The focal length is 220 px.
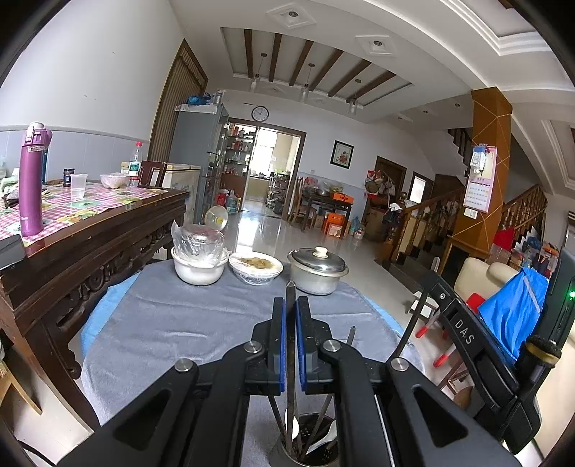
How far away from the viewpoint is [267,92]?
383.9 centimetres

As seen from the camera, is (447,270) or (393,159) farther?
(393,159)

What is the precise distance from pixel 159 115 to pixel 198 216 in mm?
1486

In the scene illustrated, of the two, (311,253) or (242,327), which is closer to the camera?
(242,327)

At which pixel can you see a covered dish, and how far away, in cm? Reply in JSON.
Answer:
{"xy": [255, 269], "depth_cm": 75.7}

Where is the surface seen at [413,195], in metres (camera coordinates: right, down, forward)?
(3.442, -1.379, 5.198)

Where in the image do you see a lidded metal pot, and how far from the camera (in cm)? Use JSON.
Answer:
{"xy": [317, 273], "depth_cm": 68.2}

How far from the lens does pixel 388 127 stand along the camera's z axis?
445.0 cm

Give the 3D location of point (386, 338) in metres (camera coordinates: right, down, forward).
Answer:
(0.283, 0.263, 0.547)

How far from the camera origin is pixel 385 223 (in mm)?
3274

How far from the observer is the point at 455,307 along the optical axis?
10.4cm

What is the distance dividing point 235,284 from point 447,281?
7.581ft

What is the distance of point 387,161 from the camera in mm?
4794

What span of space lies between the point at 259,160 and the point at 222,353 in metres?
4.868

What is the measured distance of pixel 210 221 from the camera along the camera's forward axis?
2667mm

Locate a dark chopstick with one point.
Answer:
[290, 359]

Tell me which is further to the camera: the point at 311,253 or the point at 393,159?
the point at 393,159

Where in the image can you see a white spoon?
(294, 427)

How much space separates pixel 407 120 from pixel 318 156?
2255mm

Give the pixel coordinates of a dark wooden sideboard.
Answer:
[90,244]

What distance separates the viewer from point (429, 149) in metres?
4.435

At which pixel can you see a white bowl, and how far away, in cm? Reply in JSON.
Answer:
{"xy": [198, 273], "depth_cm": 58.3}

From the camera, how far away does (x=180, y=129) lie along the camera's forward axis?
2501 millimetres
